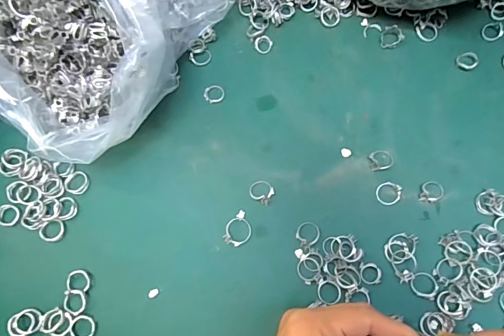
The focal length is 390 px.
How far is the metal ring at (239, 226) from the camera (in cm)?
35.6
